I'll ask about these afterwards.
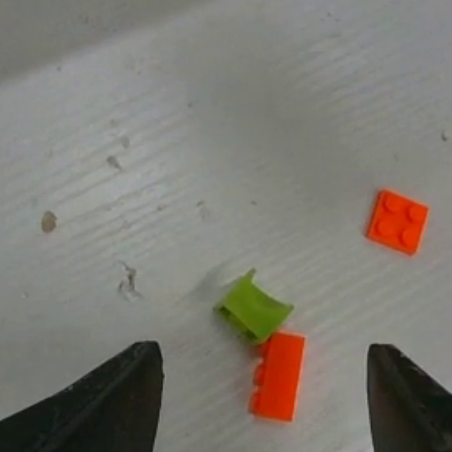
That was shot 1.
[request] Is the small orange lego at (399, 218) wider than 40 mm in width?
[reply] No
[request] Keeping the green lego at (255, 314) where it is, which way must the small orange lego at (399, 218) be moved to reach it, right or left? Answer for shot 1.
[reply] Left
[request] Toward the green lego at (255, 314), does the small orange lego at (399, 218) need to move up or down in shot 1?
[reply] Down
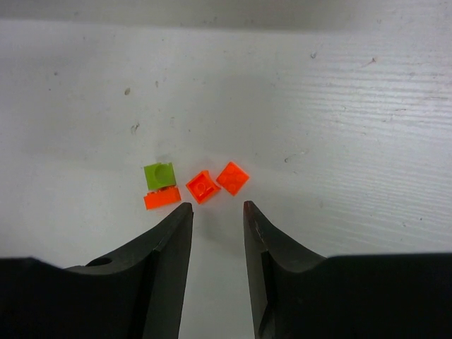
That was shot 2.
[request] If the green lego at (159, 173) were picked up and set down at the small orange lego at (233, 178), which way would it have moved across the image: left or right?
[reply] Right
